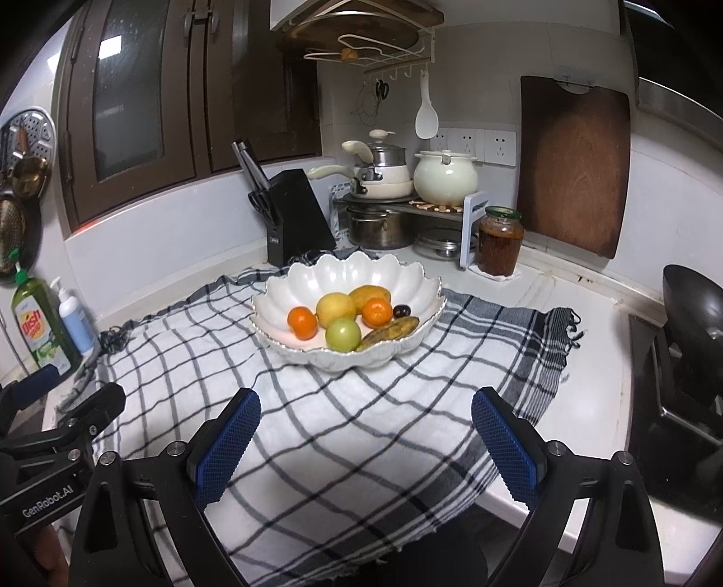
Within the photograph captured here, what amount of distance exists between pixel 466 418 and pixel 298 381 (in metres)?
0.21

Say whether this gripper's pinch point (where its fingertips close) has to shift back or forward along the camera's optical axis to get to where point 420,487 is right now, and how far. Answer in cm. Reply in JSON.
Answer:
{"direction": "forward", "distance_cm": 10.1}

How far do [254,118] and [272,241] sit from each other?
0.38 m

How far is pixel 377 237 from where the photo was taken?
0.71 meters

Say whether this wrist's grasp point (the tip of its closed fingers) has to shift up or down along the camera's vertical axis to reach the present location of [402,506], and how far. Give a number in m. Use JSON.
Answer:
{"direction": "down", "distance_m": 0.154}

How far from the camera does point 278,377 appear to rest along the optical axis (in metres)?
0.35

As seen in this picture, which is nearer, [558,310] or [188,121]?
[558,310]

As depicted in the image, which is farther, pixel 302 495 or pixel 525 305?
pixel 525 305

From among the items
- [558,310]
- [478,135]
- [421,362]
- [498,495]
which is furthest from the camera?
[478,135]

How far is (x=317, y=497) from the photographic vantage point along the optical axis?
0.22 metres

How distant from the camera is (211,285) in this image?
0.58m

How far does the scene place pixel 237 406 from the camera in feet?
0.31

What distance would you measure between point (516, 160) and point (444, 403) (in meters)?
0.60

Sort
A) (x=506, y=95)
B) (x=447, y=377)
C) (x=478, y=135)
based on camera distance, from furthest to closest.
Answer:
(x=478, y=135) → (x=506, y=95) → (x=447, y=377)

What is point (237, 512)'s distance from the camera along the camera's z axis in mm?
193

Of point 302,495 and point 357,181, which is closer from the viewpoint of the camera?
point 302,495

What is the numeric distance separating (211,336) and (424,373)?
1.178ft

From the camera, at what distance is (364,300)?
436mm

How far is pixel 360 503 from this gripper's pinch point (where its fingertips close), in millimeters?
171

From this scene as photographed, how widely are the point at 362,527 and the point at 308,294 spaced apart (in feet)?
1.26

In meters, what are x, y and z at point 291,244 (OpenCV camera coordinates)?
(-0.177, -0.158, 0.635)

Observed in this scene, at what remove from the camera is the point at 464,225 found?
536 mm

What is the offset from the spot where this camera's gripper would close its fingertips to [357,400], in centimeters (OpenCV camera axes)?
(-1.0, 7.0, 18.8)

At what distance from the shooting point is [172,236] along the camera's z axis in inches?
20.57

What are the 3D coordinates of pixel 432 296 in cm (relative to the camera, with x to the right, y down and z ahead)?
(10.1, -2.2, 41.5)

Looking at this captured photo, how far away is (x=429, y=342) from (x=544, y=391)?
0.18m

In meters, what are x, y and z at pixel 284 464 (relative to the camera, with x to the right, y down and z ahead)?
(-0.082, 0.156, 0.244)
